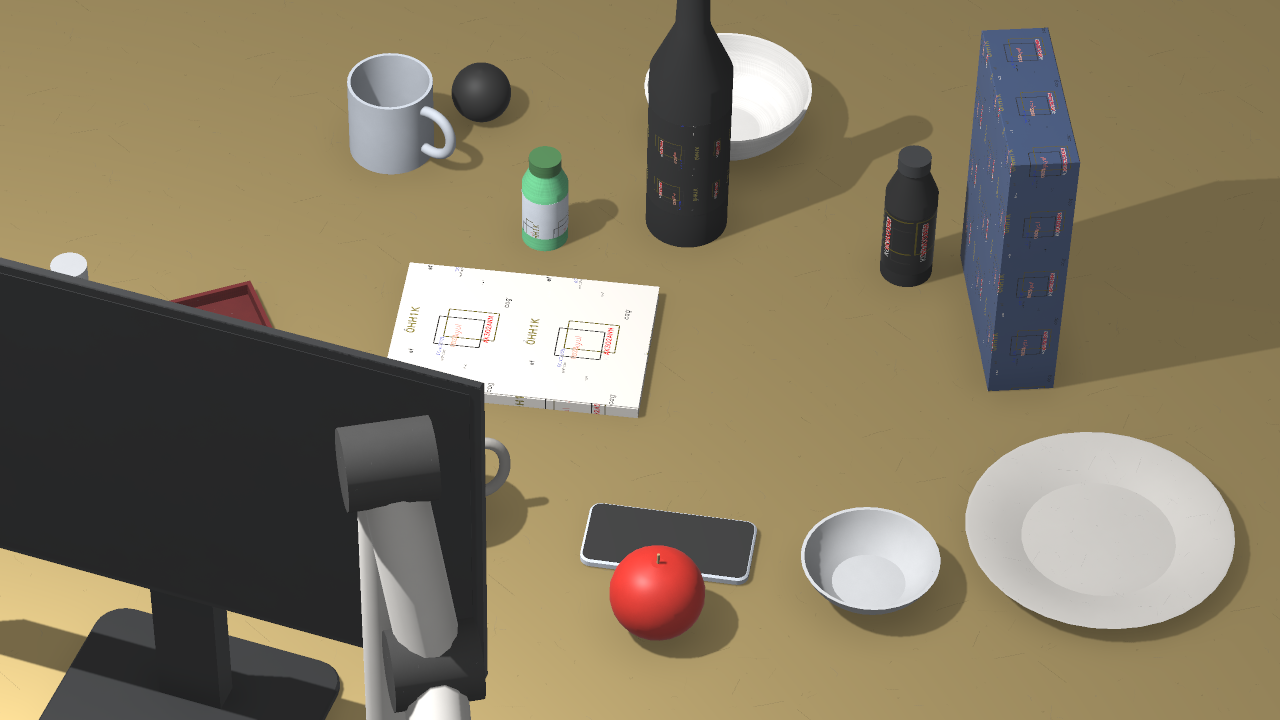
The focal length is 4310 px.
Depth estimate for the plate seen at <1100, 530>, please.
374 centimetres.
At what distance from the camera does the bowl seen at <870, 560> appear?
The camera is 371 centimetres from the bowl seen at <870, 560>.
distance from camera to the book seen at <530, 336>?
Estimated at 389 centimetres.
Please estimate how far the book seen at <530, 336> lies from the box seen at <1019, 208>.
Somewhere around 47 centimetres.
